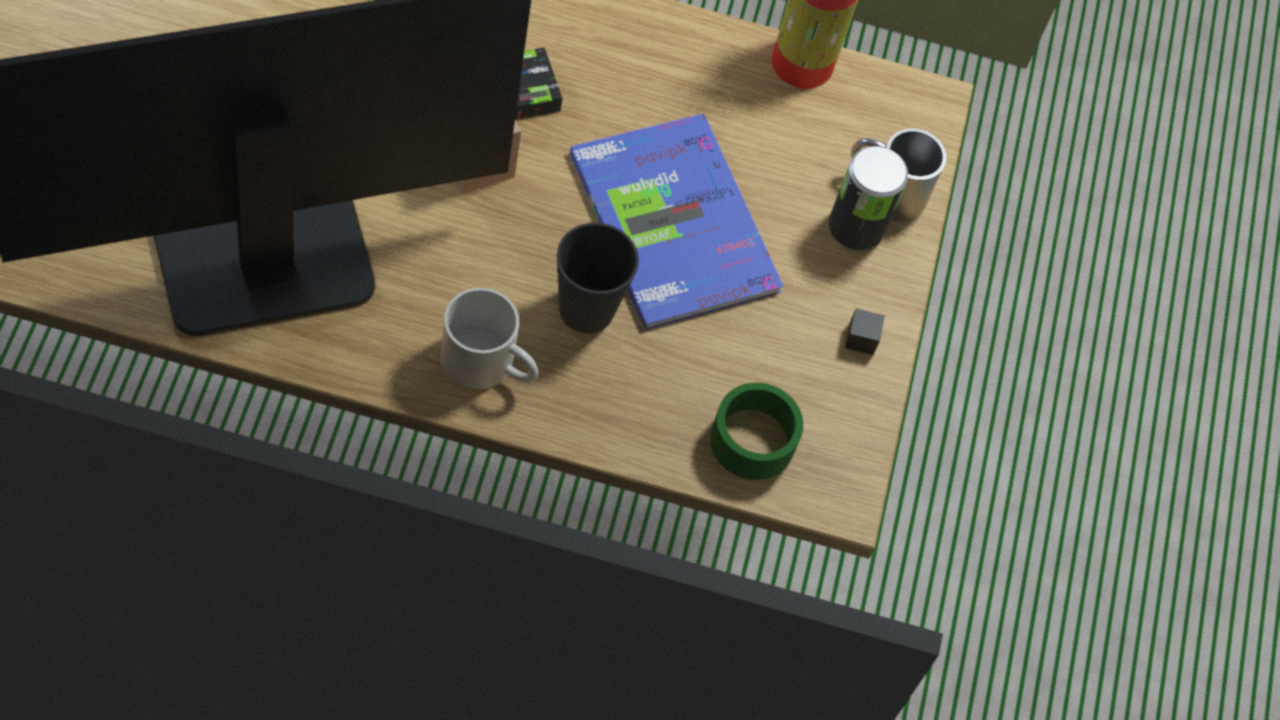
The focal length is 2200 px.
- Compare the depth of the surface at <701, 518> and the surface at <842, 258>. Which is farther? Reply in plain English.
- My answer is the surface at <701, 518>.
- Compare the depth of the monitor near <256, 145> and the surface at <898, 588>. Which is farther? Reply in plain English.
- My answer is the surface at <898, 588>.
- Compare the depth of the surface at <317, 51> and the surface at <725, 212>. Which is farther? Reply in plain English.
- My answer is the surface at <725, 212>.
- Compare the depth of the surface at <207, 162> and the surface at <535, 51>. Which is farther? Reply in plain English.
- My answer is the surface at <535, 51>.
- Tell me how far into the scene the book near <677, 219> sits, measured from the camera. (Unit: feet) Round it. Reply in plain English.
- Close to 8 ft.
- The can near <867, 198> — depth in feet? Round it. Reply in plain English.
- Around 8 ft.
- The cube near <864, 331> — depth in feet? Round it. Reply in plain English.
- It's about 8 ft away.
